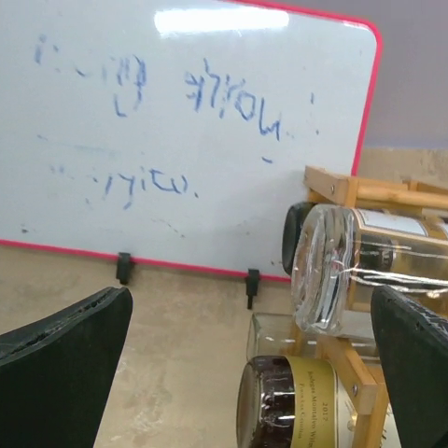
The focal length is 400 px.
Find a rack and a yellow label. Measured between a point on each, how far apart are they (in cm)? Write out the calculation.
Rack: at (411, 196), depth ≈ 32.3 cm
Yellow label: at (312, 372), depth ≈ 27.6 cm
Difference in the image plane ≈ 15.1 cm
Depth difference = 32.3 - 27.6 = 4.7 cm
Distance = √(difference in the image plane² + depth difference²) = √(15.1² + 4.7²) = 15.8 cm
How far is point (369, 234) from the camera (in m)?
0.238
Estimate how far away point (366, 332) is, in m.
0.254
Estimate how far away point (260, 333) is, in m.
0.380
